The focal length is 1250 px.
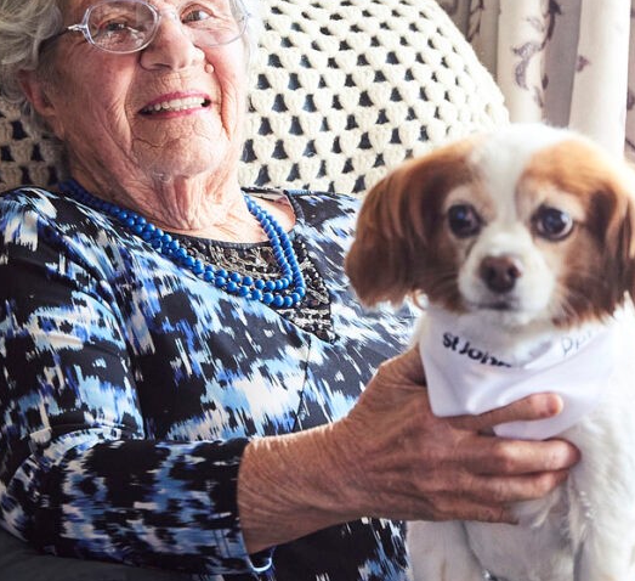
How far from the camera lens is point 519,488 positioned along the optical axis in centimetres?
96

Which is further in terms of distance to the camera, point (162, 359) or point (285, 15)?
point (285, 15)

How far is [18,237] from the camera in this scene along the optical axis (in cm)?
122

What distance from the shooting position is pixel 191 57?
1.38 meters

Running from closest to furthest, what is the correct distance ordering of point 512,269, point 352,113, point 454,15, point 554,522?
point 512,269 < point 554,522 < point 352,113 < point 454,15

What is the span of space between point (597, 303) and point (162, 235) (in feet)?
1.91

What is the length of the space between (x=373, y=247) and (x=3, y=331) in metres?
0.42

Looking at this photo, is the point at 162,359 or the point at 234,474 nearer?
the point at 234,474

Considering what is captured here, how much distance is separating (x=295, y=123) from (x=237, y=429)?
0.56 m

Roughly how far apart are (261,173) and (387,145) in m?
0.18

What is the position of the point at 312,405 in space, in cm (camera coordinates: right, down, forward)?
(0, 12, 125)

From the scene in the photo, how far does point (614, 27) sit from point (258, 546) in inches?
41.9

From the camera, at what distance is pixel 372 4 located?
1.79 m

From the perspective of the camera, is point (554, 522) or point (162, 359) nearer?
point (554, 522)

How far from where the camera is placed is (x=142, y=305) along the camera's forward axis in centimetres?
124

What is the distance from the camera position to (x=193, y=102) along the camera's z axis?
54.3 inches

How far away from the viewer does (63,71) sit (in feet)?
4.58

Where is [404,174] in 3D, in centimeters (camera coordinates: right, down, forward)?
(6, -8, 89)

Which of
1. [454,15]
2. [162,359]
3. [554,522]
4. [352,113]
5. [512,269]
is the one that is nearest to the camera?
[512,269]

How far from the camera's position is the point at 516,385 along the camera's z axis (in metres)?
0.93

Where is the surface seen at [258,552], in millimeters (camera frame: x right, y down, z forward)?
(-49, 217, 1039)

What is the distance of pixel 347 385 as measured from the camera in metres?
1.30

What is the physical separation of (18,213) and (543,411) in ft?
1.91
